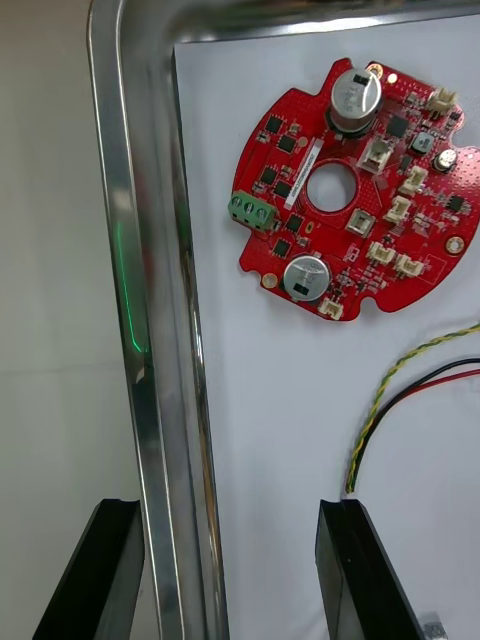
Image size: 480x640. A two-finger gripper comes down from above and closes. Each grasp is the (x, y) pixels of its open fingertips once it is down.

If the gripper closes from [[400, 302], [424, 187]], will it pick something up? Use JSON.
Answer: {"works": false, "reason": "misses"}

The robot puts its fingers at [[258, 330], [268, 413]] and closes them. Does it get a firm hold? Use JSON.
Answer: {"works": false, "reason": "misses"}

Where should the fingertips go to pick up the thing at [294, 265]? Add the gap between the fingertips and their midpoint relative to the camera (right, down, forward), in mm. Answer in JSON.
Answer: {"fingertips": [[258, 275], [355, 276]], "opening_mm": 36, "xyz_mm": [28, -16, 149]}

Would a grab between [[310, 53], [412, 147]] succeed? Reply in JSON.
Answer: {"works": true}

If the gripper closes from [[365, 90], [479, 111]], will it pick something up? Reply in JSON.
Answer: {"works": false, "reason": "finger_hits_object"}

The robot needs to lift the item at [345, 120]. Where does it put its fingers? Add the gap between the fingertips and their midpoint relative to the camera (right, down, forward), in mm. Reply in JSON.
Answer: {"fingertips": [[298, 99], [406, 119]], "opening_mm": 38, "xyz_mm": [42, -75, 139]}

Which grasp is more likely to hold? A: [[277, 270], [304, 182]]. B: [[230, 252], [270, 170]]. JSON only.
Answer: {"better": "B", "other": "slips"}

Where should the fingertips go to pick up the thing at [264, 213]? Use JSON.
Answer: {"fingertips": [[233, 253], [272, 172]]}

